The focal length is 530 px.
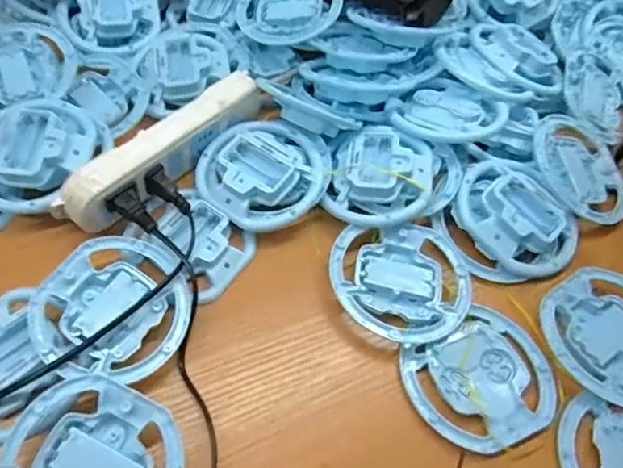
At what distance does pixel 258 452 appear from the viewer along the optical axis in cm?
35.6

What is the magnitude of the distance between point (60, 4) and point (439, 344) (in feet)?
1.56

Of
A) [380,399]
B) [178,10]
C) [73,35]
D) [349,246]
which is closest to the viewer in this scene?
[380,399]

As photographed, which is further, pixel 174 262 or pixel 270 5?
pixel 270 5

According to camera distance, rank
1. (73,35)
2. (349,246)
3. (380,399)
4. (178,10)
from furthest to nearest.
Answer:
(178,10) > (73,35) > (349,246) > (380,399)

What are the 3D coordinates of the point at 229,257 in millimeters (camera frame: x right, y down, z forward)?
(-65, 18, 418)

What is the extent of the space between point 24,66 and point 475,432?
47.3 centimetres

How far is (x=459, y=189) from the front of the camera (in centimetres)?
46.6

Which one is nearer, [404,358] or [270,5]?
[404,358]

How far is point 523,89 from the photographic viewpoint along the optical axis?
0.53m

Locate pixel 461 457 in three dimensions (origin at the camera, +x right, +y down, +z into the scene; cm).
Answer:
(9.6, 14.5, 37.9)

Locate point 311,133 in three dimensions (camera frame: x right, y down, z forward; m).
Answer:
(-0.001, -0.087, 0.459)

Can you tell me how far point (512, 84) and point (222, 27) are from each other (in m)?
0.29

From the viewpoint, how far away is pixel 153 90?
0.47 meters

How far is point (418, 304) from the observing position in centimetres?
42.2

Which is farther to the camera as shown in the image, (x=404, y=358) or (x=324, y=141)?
(x=324, y=141)

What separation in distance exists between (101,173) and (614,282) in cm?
40.9

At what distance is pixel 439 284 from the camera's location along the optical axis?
1.412ft

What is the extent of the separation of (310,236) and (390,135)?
0.365 feet

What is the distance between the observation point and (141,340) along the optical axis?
0.37m

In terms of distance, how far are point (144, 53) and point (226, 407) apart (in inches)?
13.41

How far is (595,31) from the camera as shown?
612mm

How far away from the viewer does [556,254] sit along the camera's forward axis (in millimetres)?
469
